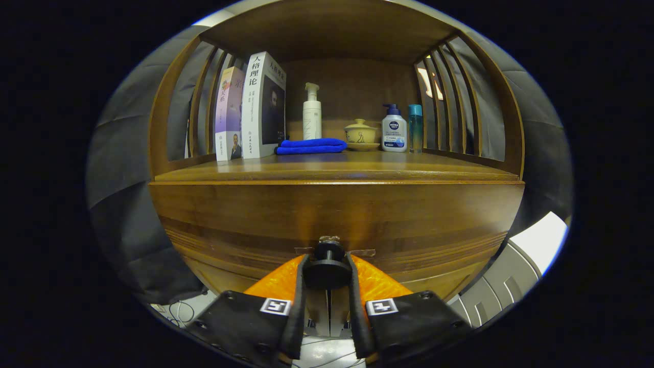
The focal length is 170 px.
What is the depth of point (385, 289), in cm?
7.9
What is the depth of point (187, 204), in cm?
14.6
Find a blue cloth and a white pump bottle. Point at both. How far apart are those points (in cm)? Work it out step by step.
Blue cloth: pixel (323, 144), depth ~ 31.1 cm
White pump bottle: pixel (312, 111), depth ~ 33.7 cm
Difference across the image ~ 10.7 cm
Depth difference = 33.7 - 31.1 = 2.6 cm
Distance = sqrt(difference across the image**2 + depth difference**2) = sqrt(10.7**2 + 2.6**2) = 11.0 cm
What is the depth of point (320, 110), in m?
0.346
